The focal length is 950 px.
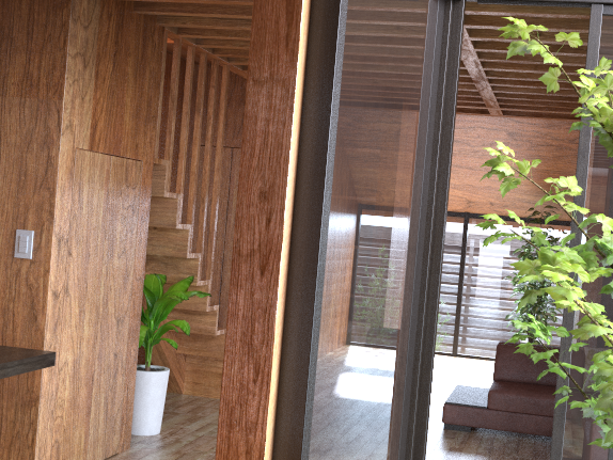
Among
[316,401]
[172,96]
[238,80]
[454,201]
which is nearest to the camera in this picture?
[316,401]

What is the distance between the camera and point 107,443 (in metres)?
4.94

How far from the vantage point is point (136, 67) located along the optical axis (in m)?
4.91

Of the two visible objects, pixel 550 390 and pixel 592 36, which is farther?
pixel 550 390

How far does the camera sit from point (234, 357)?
185 centimetres

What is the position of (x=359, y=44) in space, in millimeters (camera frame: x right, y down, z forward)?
(133, -464, 2369)

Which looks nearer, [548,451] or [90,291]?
[90,291]

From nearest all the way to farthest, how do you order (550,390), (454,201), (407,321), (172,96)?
(407,321), (172,96), (550,390), (454,201)

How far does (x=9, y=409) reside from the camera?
4304mm

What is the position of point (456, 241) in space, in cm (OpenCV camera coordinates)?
(162, 13, 1013)

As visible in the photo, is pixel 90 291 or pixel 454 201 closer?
pixel 90 291

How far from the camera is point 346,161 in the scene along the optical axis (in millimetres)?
2344

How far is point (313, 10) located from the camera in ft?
6.14

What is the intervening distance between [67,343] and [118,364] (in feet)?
1.86

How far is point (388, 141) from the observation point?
2.86m

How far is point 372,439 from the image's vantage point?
3032mm

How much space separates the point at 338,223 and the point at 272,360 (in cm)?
57

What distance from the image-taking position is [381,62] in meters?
2.66

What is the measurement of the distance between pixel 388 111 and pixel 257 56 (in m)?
1.03

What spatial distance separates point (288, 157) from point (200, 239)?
4320 mm

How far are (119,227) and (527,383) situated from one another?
3190 millimetres

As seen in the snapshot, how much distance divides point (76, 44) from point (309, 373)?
9.45 feet

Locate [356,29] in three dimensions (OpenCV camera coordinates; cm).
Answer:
(12, -49, 232)
